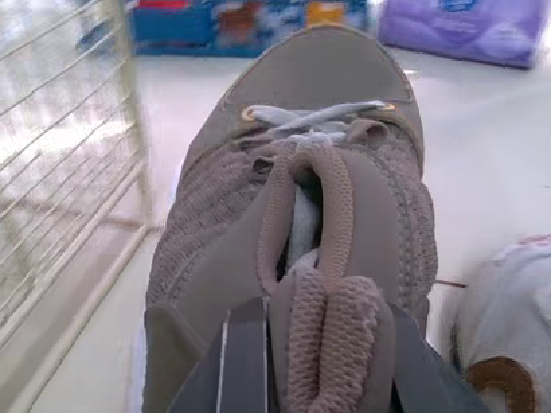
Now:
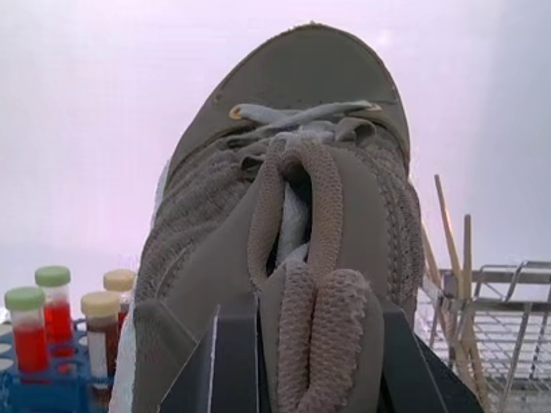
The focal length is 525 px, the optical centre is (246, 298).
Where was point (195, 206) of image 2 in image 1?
moved
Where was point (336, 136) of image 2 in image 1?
moved
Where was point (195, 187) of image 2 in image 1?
moved
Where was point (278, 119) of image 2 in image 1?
moved
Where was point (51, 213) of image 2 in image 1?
out of view
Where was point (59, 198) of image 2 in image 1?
out of view
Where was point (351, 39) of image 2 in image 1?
moved
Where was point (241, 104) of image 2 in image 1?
moved
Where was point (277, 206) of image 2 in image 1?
moved
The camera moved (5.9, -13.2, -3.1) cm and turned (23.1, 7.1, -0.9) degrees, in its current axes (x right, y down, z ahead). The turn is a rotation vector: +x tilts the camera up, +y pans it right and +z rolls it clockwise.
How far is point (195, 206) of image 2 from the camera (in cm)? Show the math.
Same point in image 1: it moved, so can't triangulate
Depth by eye ≈ 13.7 cm
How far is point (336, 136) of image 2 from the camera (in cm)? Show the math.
Same point in image 1: it moved, so can't triangulate
Depth by eye ≈ 14.6 cm
